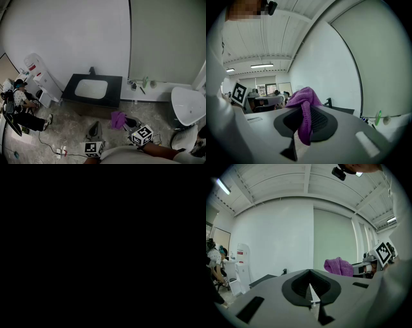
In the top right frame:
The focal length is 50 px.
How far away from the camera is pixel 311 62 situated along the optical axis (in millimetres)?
1294

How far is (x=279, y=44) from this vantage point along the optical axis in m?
1.471

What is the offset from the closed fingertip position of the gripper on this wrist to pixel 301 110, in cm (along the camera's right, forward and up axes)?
(-0.8, -2.1, -0.3)

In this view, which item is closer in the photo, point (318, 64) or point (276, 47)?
point (318, 64)

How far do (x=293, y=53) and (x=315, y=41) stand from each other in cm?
132.2

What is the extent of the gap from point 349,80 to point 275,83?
16.458 feet

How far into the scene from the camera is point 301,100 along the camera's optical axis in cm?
9.6

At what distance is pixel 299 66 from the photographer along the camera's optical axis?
6.730 ft

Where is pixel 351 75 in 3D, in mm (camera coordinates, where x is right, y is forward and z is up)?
(596, 542, 79)

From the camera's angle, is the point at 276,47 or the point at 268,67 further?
the point at 268,67

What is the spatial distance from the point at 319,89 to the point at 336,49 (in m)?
0.898

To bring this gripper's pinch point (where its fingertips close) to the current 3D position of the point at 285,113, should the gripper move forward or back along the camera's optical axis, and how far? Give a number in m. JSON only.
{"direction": "back", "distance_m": 0.038}

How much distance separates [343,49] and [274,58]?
108.93 inches

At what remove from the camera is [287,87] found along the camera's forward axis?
3993 millimetres

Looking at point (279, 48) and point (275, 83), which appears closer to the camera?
point (279, 48)

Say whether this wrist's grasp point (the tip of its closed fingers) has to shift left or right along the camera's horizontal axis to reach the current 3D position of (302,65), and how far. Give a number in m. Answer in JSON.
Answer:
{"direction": "left", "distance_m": 0.256}

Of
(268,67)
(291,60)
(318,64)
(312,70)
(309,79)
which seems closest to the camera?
(318,64)

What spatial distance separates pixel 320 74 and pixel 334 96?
54.1 cm

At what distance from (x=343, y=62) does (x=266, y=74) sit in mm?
5252

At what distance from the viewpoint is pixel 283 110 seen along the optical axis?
0.238 ft

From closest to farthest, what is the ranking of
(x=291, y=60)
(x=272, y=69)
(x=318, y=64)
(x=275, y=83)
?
(x=318, y=64) < (x=291, y=60) < (x=272, y=69) < (x=275, y=83)

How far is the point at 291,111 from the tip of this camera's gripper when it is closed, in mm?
40

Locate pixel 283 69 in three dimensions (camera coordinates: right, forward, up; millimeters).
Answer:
(-2319, 4128, 1088)

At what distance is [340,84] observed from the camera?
699 millimetres

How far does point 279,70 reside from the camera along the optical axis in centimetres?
398.3

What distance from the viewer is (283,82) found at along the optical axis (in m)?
4.048

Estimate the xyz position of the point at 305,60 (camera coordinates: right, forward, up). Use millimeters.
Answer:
(-110, 1544, 694)
